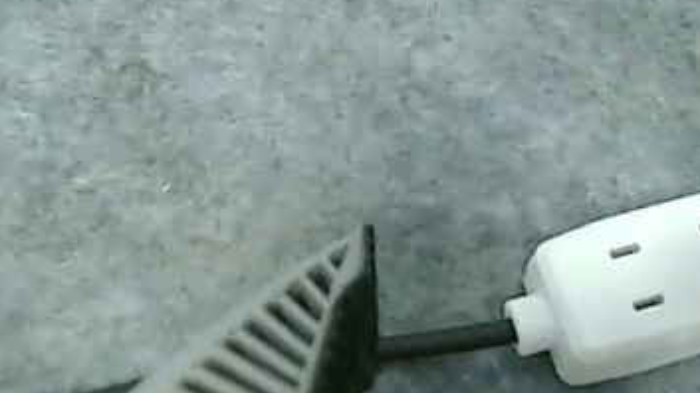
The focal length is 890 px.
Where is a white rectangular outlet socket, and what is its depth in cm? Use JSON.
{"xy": [651, 282], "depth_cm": 15.7}
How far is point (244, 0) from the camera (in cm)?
19.4
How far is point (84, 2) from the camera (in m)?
0.189
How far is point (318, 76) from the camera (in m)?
0.187
